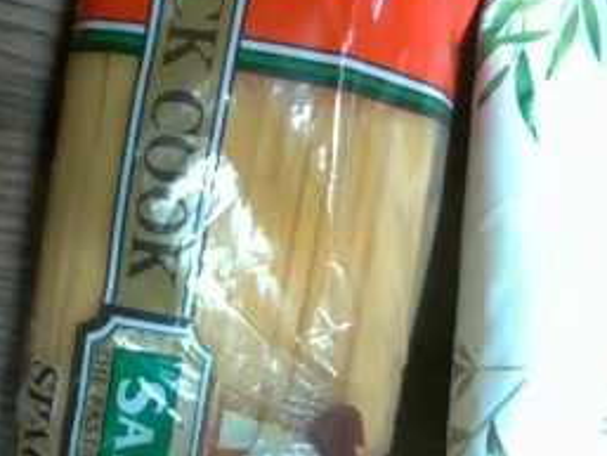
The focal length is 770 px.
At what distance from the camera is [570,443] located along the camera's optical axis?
0.167 m

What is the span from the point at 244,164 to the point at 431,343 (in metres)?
0.080

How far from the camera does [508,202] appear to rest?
0.170m

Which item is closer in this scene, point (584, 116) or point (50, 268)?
point (50, 268)

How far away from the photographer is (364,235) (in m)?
0.153

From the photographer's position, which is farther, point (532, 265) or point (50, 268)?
point (532, 265)

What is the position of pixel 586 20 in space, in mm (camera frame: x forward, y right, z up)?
(164, 55, 40)

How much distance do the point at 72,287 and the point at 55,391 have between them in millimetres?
21

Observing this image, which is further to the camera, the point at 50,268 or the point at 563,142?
the point at 563,142

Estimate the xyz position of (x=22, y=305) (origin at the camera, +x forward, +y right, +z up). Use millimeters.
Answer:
(164, -63, -17)

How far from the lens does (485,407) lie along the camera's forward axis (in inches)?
6.50

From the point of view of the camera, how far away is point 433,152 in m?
0.164

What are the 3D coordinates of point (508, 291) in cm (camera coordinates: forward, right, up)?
(16.8, 4.2, -1.4)

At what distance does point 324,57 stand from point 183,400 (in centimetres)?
6.9

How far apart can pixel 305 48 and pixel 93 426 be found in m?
0.081

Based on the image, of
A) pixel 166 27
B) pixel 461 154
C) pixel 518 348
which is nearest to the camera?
pixel 166 27

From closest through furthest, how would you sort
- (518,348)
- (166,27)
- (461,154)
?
(166,27), (518,348), (461,154)

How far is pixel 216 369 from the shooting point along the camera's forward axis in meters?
0.144

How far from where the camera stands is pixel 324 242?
0.150 m

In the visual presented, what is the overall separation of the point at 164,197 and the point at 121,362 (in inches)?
1.26

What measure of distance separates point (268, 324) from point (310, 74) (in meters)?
0.047

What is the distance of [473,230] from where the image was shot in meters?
0.175

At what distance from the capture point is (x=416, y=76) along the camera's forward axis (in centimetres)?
15.5
